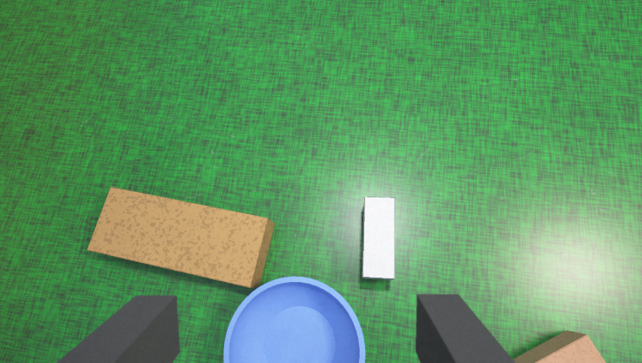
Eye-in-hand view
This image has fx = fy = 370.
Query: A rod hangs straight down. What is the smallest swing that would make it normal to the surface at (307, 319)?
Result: approx. 0°
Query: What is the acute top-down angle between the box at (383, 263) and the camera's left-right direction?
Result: approx. 87°
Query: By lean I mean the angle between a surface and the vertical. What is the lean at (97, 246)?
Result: approx. 89°
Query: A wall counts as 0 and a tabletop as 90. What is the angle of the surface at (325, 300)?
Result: approx. 38°
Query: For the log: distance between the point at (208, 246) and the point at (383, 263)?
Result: approx. 0.16 m
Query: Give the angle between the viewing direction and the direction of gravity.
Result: approx. 17°
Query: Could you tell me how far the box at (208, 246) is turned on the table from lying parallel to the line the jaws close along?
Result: approx. 12°
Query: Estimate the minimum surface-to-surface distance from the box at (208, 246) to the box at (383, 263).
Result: approx. 0.09 m
